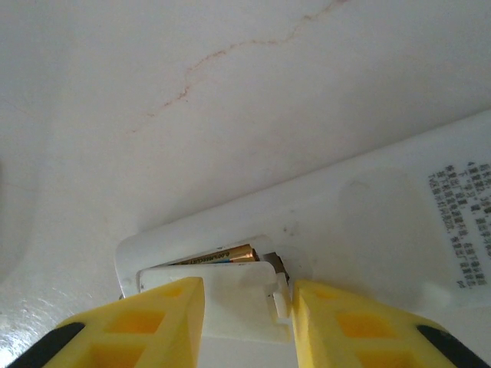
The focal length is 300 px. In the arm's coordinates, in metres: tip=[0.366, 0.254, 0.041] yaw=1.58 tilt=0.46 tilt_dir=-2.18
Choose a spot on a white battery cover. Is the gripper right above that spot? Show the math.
White battery cover: pixel (231, 294)
Spot straight below the gripper: (248, 291)
Error right in the image ≈ -0.006 m
Error up in the image ≈ -0.002 m
Image right, in the arm's axes = (cos(yaw), sin(yaw)) = (cos(1.58), sin(1.58)) = (-0.009, 1.000)
Image up, in the arm's axes = (-sin(yaw), cos(yaw)) = (-1.000, -0.009)
Move = error right × image right + error up × image up = -0.006 × (-0.009, 1.000) + (-0.002) × (-1.000, -0.009) = (0.002, -0.006) m
New position = tip + move = (0.366, 0.254) + (0.002, -0.006) = (0.368, 0.248) m
Length of the move = √(0.002² + (-0.006)²) = 0.006 m
Lined up (within 0.02 m)? 0.006 < 0.02, so yes
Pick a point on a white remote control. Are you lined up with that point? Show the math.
White remote control: pixel (360, 208)
Spot straight below the gripper: (248, 291)
Error right in the image ≈ 0.030 m
Error up in the image ≈ 0.029 m
Image right, in the arm's axes = (cos(yaw), sin(yaw)) = (cos(1.58), sin(1.58)) = (-0.009, 1.000)
Image up, in the arm's axes = (-sin(yaw), cos(yaw)) = (-1.000, -0.009)
Move = error right × image right + error up × image up = 0.030 × (-0.009, 1.000) + 0.029 × (-1.000, -0.009) = (-0.029, 0.030) m
New position = tip + move = (0.366, 0.254) + (-0.029, 0.030) = (0.337, 0.284) m
Length of the move = √((-0.029)² + 0.030²) = 0.042 m
Lined up (within 0.02 m)? 0.042 ≥ 0.02, so no
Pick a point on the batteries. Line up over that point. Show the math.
Batteries: pixel (223, 255)
Spot straight below the gripper: (248, 291)
Error right in the image ≈ -0.012 m
Error up in the image ≈ 0.007 m
Image right, in the arm's axes = (cos(yaw), sin(yaw)) = (cos(1.58), sin(1.58)) = (-0.009, 1.000)
Image up, in the arm's axes = (-sin(yaw), cos(yaw)) = (-1.000, -0.009)
Move = error right × image right + error up × image up = -0.012 × (-0.009, 1.000) + 0.007 × (-1.000, -0.009) = (-0.007, -0.012) m
New position = tip + move = (0.366, 0.254) + (-0.007, -0.012) = (0.359, 0.242) m
Length of the move = √((-0.007)² + (-0.012)²) = 0.014 m
Lined up already (within 0.02 m)? 0.014 < 0.02, so yes
